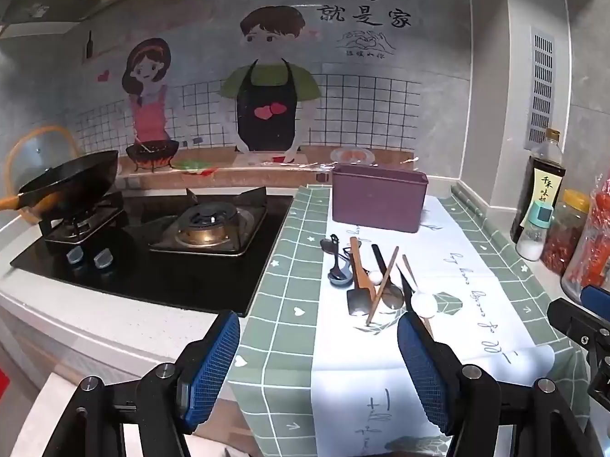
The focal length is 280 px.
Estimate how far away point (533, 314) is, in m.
0.322
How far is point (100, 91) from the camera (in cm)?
63.7
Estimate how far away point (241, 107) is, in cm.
67.7
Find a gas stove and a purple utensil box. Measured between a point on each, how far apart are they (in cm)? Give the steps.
Gas stove: pixel (190, 251), depth ~ 46.2 cm
Purple utensil box: pixel (367, 196), depth ~ 53.6 cm
Difference in the image plane ~ 34.0 cm
Depth difference = 53.6 - 46.2 = 7.4 cm
Distance = sqrt(difference in the image plane**2 + depth difference**2) = sqrt(34.0**2 + 7.4**2) = 34.8 cm
